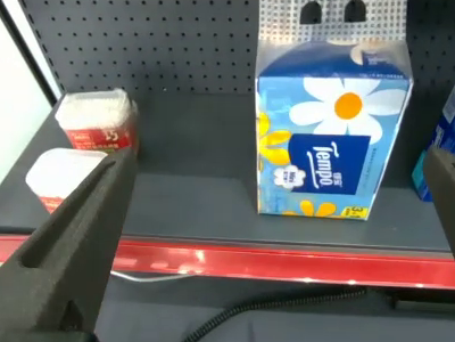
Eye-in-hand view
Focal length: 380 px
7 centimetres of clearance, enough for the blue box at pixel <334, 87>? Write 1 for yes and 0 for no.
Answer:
0
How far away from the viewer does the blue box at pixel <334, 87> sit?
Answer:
roughly 32.4 centimetres
